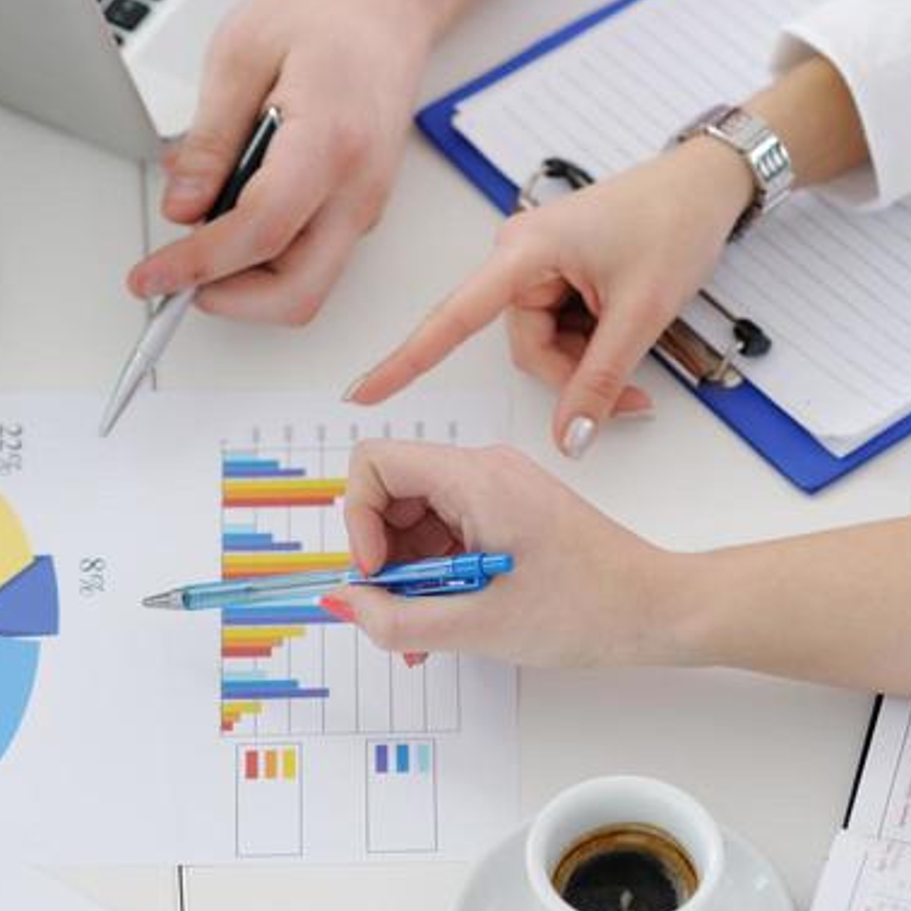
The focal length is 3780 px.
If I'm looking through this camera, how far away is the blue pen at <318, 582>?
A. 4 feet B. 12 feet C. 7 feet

A

